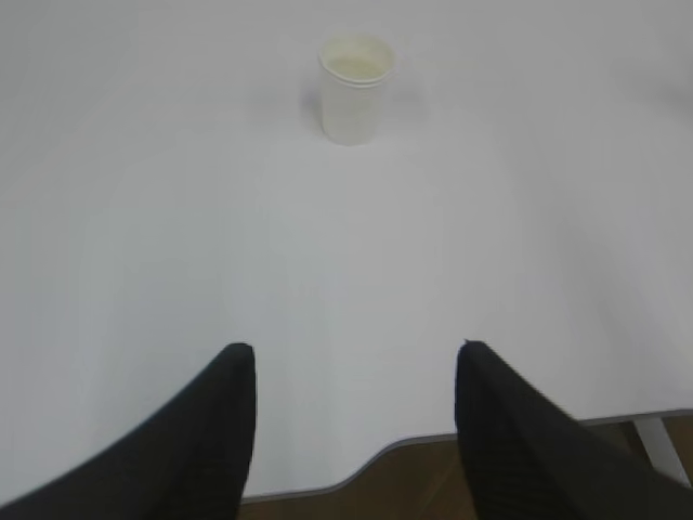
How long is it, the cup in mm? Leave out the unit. 99
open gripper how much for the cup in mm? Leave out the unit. 57
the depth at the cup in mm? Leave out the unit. 495
